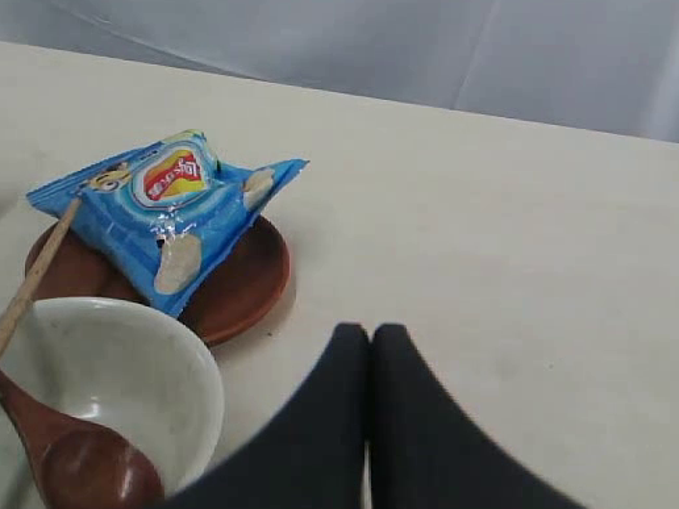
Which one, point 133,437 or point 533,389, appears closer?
point 133,437

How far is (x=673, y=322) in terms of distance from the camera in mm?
438

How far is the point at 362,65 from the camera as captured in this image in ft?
2.941

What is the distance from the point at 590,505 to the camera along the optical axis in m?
0.323

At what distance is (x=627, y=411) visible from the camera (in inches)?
14.65

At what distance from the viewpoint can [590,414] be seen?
36.7 centimetres

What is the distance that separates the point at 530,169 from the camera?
1.921 feet

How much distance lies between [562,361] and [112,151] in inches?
14.68

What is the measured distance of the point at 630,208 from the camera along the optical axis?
55.1 cm

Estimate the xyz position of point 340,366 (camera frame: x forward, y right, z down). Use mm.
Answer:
(98, 0, 17)

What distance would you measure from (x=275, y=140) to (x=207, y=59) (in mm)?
427

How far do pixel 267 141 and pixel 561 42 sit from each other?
0.469m

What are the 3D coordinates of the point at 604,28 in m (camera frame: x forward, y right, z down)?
(0.807, 0.338, -0.288)

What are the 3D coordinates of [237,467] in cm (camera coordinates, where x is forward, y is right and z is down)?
(7.1, -1.1, 2.2)

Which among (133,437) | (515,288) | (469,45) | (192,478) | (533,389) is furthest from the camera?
(469,45)

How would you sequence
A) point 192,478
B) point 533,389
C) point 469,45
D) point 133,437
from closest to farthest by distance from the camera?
point 192,478 < point 133,437 < point 533,389 < point 469,45

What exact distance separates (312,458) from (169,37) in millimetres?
942

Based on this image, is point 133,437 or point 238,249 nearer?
point 133,437

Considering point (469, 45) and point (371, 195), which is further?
point (469, 45)

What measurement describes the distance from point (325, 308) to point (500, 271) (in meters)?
0.135

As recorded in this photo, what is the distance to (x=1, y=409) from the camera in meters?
0.305

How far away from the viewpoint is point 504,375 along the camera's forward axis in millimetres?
382

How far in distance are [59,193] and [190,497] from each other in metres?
0.371
